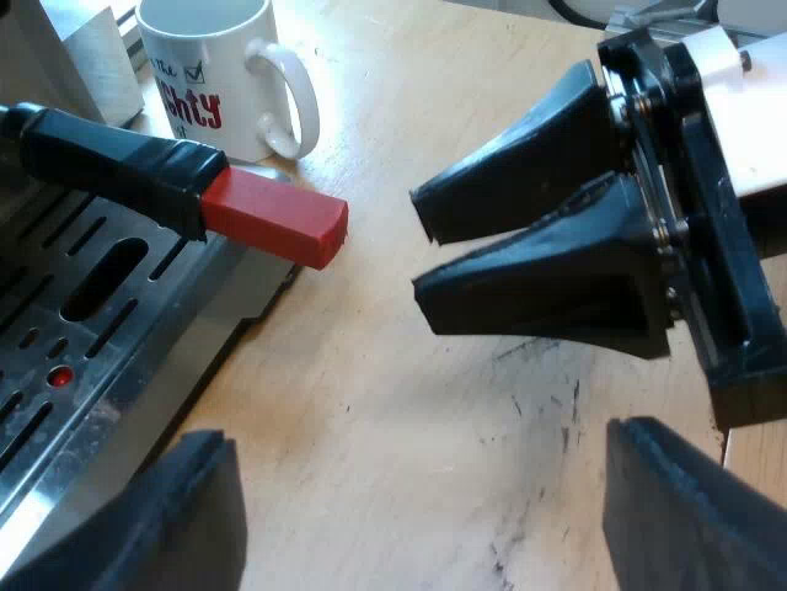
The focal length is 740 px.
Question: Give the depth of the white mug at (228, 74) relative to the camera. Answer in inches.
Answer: Roughly 18 inches.

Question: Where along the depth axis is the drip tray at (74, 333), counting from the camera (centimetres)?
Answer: Roughly 34 centimetres.

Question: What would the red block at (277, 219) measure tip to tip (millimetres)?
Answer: Roughly 49 millimetres.

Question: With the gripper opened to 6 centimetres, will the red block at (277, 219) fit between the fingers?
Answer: Yes.

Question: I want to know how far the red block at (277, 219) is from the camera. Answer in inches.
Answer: Roughly 10 inches.

